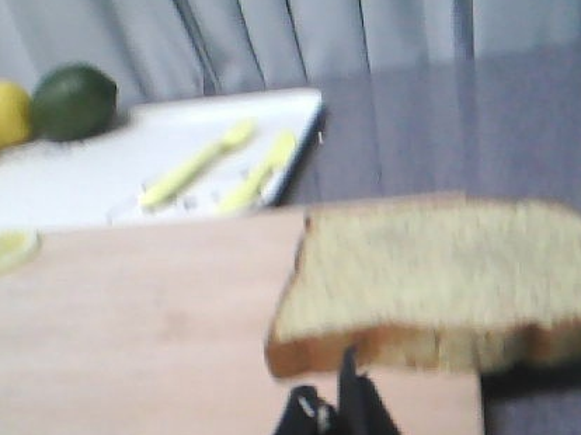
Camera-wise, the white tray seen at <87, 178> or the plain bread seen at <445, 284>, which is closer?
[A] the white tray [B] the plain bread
B
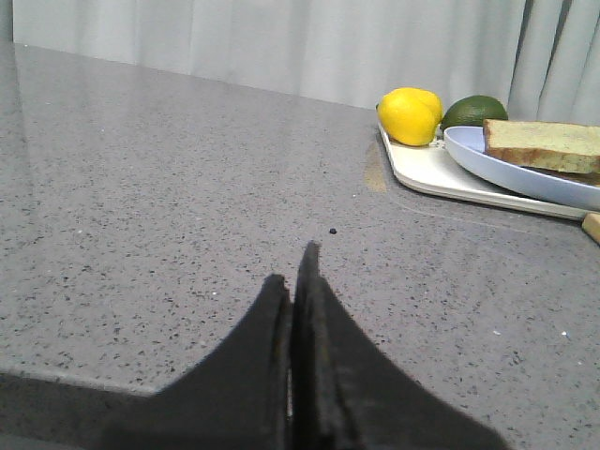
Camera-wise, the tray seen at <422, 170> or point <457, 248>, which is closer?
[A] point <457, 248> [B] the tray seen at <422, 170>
A
